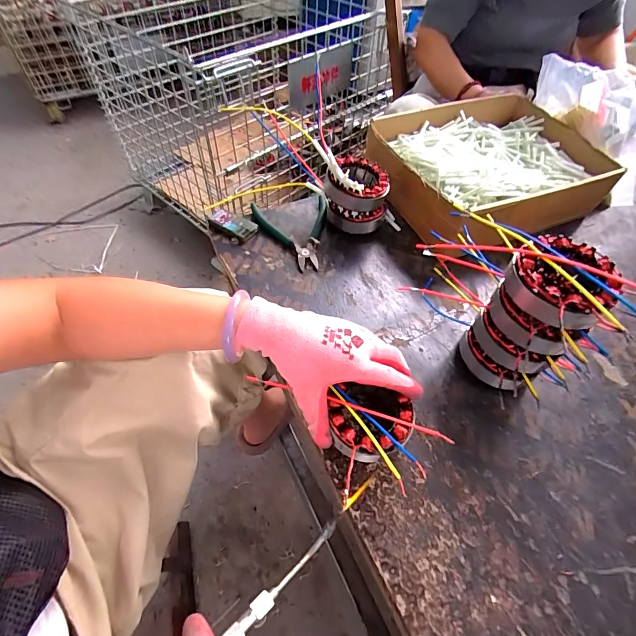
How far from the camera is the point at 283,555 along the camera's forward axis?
777 mm

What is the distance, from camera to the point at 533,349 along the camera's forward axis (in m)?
0.340

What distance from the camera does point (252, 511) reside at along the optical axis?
829 millimetres

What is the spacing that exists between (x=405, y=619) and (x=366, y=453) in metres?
0.126

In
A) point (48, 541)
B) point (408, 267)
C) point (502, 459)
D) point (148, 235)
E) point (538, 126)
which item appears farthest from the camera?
point (148, 235)

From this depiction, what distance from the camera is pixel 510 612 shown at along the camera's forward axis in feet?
0.977

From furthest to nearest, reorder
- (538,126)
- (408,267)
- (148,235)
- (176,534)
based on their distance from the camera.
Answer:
(148,235) → (176,534) → (538,126) → (408,267)

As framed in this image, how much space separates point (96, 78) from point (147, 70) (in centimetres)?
19.2

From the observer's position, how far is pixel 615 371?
0.437 metres

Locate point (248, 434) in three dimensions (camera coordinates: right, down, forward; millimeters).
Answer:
(-138, 231, 728)

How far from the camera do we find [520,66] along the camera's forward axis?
2.691 feet

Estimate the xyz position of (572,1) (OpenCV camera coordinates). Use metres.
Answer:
(0.519, -0.646, 0.749)

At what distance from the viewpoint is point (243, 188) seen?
105.9 cm

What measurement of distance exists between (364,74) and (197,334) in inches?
47.01

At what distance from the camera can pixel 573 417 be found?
1.317 ft

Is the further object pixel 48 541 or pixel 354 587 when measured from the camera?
pixel 354 587

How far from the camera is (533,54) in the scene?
0.824 meters

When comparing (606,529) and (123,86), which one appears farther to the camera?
(123,86)

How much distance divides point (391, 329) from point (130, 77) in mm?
1214

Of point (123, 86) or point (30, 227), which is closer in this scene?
point (123, 86)

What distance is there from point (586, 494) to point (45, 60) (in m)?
2.340

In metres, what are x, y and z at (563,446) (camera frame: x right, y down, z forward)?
(0.255, 0.134, 0.382)

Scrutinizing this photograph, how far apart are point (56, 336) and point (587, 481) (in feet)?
1.712
